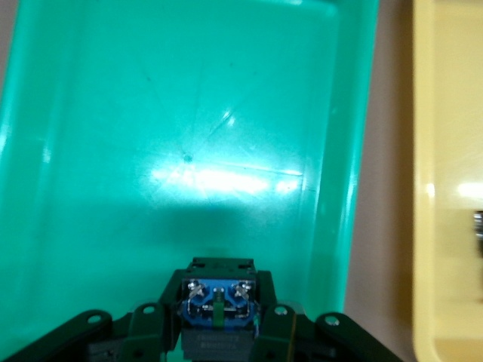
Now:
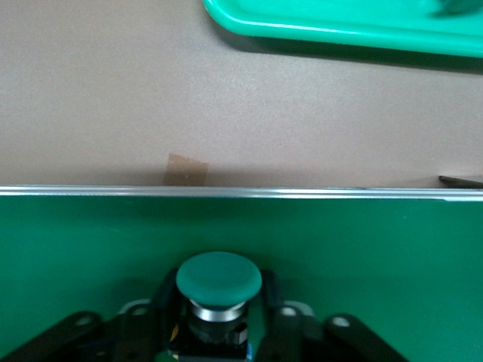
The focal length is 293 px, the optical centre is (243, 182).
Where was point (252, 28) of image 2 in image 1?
out of view
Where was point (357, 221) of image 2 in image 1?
out of view
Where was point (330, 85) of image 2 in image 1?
out of view
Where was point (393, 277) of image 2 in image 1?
out of view
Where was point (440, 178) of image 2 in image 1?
out of view
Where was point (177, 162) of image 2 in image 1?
out of view
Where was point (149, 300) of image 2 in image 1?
on the gripper
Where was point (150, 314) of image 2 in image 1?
on the gripper
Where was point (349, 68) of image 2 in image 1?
out of view
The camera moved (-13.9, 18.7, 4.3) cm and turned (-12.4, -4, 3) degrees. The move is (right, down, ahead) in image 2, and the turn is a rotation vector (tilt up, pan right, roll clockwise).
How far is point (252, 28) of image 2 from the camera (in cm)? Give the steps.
In image 1: out of view, so can't triangulate
Depth by eye ≈ 17.5 cm
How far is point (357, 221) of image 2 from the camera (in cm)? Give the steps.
In image 1: out of view, so can't triangulate
Depth by eye ≈ 15.0 cm
